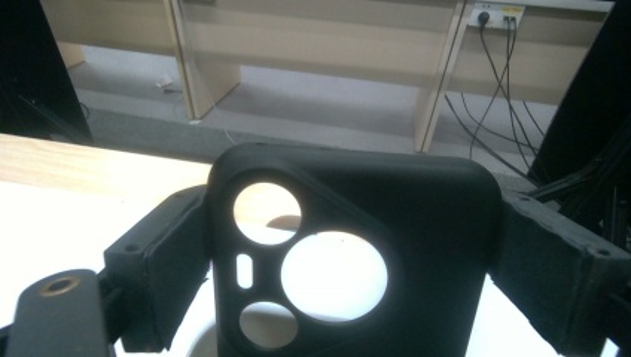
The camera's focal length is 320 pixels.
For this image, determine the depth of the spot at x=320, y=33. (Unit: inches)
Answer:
54.1 in
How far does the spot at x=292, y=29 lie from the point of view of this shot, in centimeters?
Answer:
137.9 cm
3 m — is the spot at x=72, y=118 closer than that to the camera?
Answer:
Yes
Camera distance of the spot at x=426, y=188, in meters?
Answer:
0.082 m
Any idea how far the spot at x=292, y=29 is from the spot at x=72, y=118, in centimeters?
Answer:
94.0 cm
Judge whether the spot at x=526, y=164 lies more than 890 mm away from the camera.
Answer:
Yes
